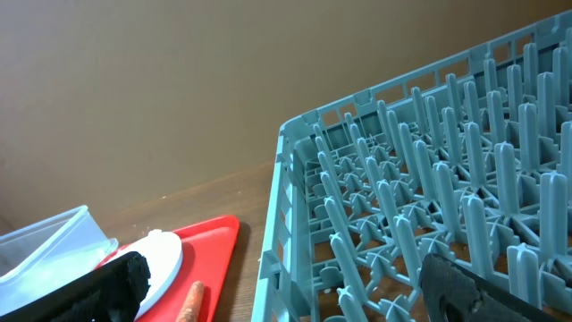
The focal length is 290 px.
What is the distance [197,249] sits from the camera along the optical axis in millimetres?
463

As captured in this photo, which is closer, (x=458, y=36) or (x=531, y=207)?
(x=531, y=207)

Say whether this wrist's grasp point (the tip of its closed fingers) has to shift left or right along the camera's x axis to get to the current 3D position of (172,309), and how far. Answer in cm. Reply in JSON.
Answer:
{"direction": "left", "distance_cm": 14.2}

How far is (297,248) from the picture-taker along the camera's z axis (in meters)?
0.30

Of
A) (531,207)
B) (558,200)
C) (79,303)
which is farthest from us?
(531,207)

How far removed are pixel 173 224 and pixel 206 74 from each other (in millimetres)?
309

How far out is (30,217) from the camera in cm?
83.3

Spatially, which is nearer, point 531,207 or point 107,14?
point 531,207

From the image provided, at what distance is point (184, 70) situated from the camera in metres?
0.59

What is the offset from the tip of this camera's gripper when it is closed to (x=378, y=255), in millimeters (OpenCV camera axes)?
(91, 55, 179)

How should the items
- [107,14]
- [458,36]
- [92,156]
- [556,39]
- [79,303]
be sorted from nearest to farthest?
1. [79,303]
2. [556,39]
3. [458,36]
4. [107,14]
5. [92,156]

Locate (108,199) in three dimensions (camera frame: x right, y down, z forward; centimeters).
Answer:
(-46.7, 10.6, 77.1)

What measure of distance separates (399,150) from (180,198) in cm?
50.4

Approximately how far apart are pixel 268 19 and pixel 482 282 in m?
0.54

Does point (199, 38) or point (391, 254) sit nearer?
point (391, 254)

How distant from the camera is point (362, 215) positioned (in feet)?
1.21

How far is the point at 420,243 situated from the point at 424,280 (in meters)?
0.21

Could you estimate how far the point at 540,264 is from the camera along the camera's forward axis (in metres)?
0.23

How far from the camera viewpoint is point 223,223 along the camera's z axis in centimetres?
48.9

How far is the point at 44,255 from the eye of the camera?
468 millimetres

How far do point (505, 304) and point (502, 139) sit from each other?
1.220 ft

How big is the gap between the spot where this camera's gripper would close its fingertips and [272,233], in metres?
0.17

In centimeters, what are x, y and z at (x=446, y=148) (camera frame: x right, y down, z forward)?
(22.1, -1.7, 38.9)

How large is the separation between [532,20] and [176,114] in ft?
2.24

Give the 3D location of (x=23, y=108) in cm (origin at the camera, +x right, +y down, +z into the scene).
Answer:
(-60.1, -12.0, 66.5)

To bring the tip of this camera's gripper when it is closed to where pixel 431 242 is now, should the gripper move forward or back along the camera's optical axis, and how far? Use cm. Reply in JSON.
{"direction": "forward", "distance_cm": 16.8}

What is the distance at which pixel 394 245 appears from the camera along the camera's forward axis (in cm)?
29.8
